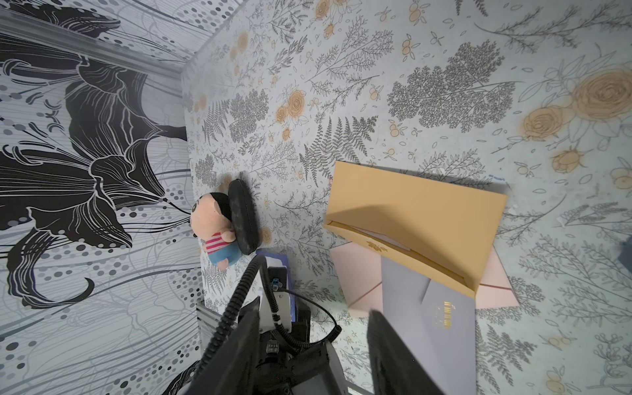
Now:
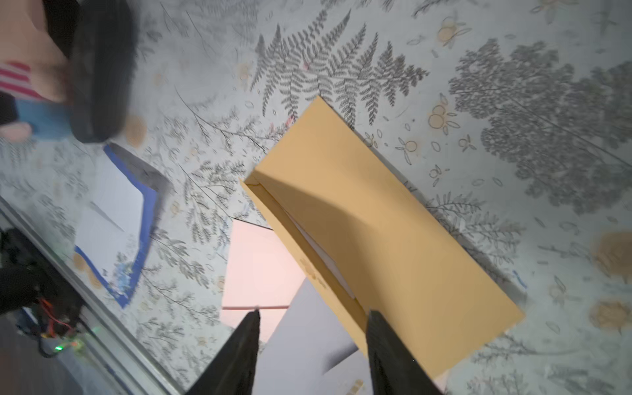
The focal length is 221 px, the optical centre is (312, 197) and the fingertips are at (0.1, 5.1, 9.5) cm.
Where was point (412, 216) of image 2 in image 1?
[414, 185]
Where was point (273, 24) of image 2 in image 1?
[302, 145]
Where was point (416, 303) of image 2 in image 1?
[444, 230]
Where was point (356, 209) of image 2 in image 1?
[383, 201]
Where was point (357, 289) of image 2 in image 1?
[408, 244]
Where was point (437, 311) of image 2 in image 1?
[458, 227]
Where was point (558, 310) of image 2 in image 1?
[533, 179]
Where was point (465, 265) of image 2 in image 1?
[455, 191]
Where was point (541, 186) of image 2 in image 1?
[467, 123]
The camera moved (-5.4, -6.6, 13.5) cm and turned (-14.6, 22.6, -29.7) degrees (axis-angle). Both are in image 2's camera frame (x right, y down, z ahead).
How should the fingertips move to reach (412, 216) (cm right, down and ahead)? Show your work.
In image 1: (414, 185)
Lens distortion: small
Without the rotation = (414, 185) rotated by (14.6, -22.6, 29.7) degrees = (332, 160)
Shift in x = 332 - 412 = -80 px
Pixels from centre = 332 - 312 = 20 px
Depth = (focal length * move right - pixels from centre * move ahead) / shift = (221 * (-5.4) - 20 * 13.5) / (-80) = (-1193.4 - 270) / (-80) = -1463.4 / (-80) = 18.3 cm
Right of the camera = (x - centre x) * depth / focal length = (412 - 312) * 18.3 / 221 = 8.3 cm
Down from the camera = (y - centre y) * depth / focal length = (216 - 197) * 18.3 / 221 = 1.6 cm
Offset = (right, down, depth) - fingertips = (8.3, 1.6, 18.3) - (0.1, 5.1, 9.5) = (8.2, -3.5, 8.8) cm
Between the fingers? no
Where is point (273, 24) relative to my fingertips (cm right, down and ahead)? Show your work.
In image 1: (302, 145)
Lens distortion: small, but non-square pixels can throw off triangulation
Depth by eye: about 20.9 cm
Right of the camera: about -3.7 cm
Down from the camera: about -15.3 cm
Offset = (right, down, depth) - fingertips = (-3.7, -15.3, 20.9) - (0.1, 5.1, 9.5) = (-3.8, -20.4, 11.4) cm
Between the fingers? no
